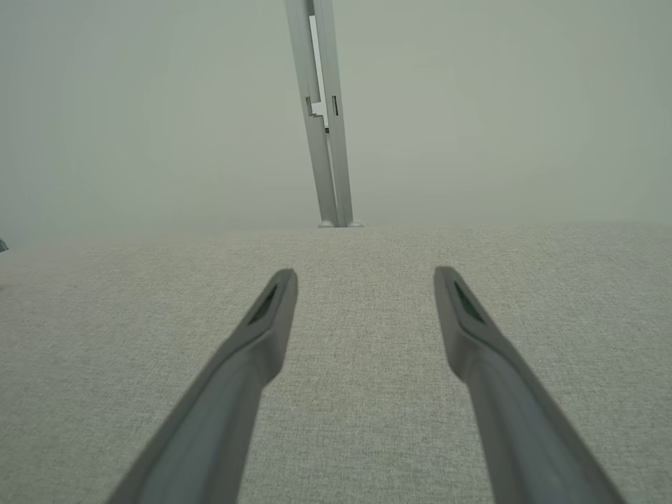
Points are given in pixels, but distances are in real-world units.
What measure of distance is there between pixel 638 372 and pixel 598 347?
0.027m

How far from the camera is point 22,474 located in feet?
0.705

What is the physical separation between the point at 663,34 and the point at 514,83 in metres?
0.229

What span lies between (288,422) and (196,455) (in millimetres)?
178

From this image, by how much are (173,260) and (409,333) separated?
0.306m

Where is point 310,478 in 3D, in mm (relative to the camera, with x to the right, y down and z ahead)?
(-14, 125, 190)

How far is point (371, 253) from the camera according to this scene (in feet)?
1.278

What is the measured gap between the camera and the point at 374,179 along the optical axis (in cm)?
71.4

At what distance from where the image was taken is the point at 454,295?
9.4cm

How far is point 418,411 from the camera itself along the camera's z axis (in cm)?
21.4

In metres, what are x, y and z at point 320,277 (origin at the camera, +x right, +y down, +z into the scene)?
(-0.014, 0.026, 0.352)

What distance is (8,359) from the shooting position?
0.307 m

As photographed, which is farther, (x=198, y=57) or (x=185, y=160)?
(x=185, y=160)

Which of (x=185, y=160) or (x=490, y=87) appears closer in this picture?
(x=490, y=87)

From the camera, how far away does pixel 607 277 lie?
305 millimetres

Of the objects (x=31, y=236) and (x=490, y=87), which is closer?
(x=490, y=87)

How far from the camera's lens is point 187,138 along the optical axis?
756mm

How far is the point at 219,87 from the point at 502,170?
22.76 inches

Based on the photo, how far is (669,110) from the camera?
54.2cm

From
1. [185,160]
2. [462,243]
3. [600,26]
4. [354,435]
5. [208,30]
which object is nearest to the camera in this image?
[354,435]

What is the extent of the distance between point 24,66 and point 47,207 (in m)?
0.349

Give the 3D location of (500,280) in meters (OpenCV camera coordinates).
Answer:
(0.156, 0.027, 0.318)

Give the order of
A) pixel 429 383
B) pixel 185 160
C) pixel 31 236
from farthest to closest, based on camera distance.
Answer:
pixel 31 236, pixel 185 160, pixel 429 383
